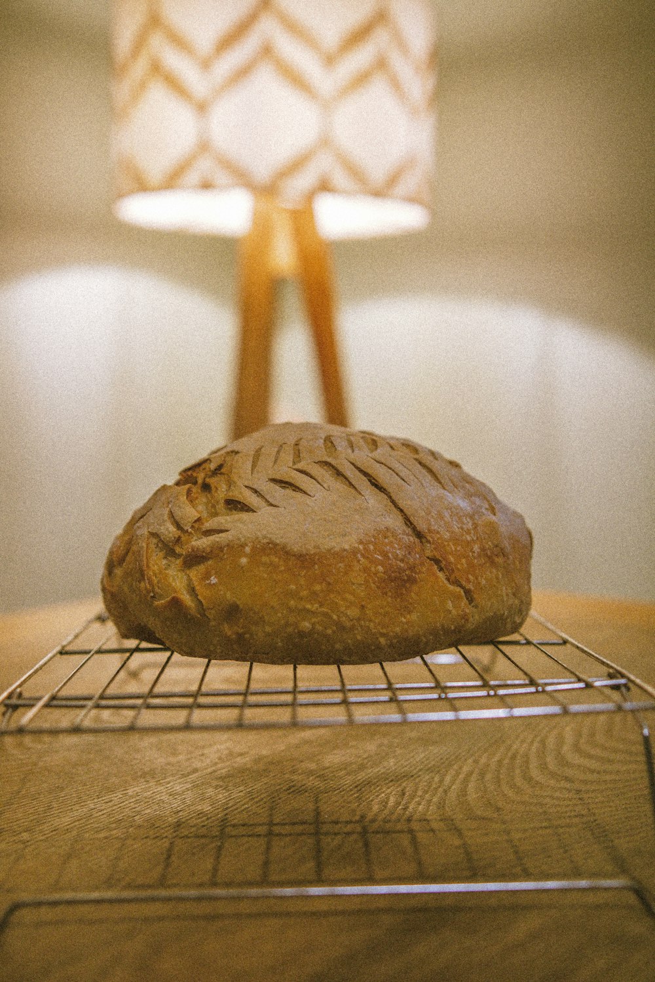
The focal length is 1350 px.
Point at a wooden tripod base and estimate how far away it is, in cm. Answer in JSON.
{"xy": [259, 278], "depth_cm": 118.4}
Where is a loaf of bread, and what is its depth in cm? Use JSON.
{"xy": [320, 553], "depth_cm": 78.3}
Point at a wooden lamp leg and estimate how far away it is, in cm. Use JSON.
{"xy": [255, 323], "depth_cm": 119.1}
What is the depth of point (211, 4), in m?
1.057
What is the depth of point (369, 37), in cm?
107.4
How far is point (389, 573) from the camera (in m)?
0.788
